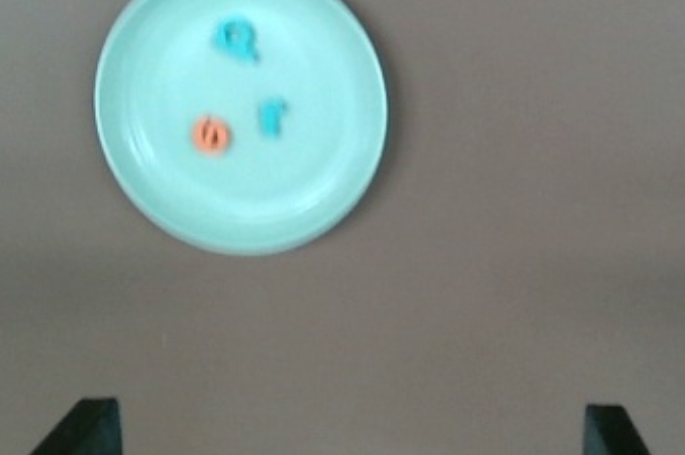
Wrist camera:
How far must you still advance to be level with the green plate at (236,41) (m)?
0.389 m
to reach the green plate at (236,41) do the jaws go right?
no
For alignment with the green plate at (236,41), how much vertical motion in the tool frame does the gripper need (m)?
up: 0.080 m
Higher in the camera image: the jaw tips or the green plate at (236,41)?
the green plate at (236,41)
